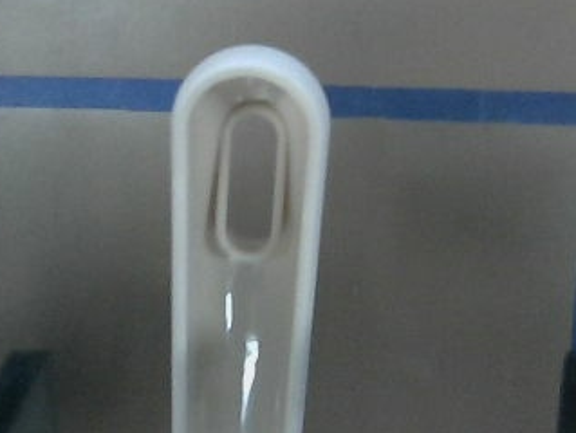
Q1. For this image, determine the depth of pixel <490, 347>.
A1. 25.6 centimeters or so.

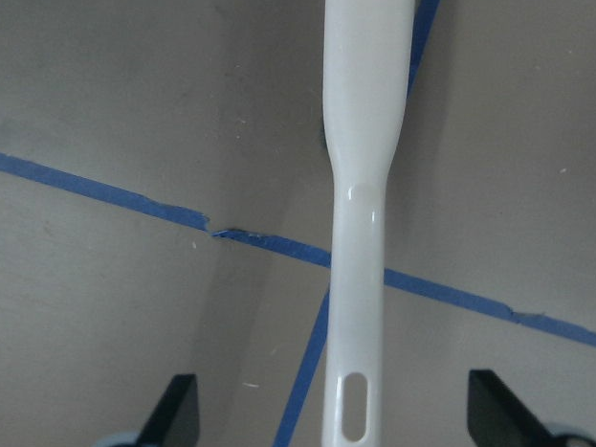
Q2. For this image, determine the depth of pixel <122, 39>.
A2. 23.9 centimeters or so.

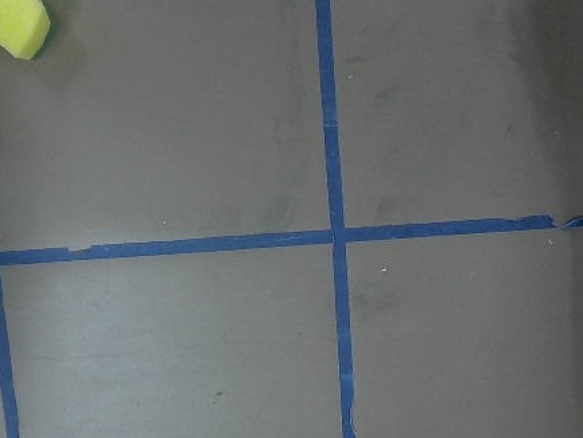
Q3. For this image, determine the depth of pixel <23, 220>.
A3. 45.1 centimeters or so.

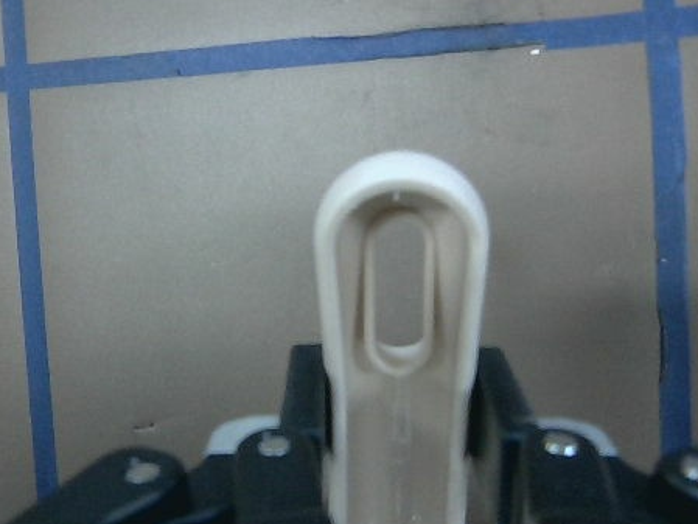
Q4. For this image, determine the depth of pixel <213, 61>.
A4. 27.1 centimeters or so.

